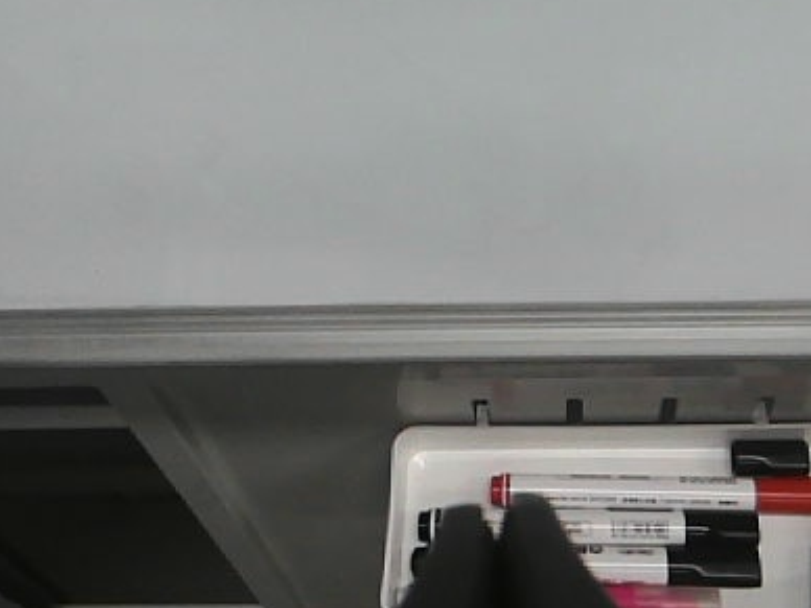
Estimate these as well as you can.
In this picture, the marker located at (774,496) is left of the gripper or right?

Right.

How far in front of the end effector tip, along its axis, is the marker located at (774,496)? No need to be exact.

275 mm.

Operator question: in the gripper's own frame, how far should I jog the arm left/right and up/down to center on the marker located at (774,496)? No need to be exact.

Right 118 mm, down 159 mm.

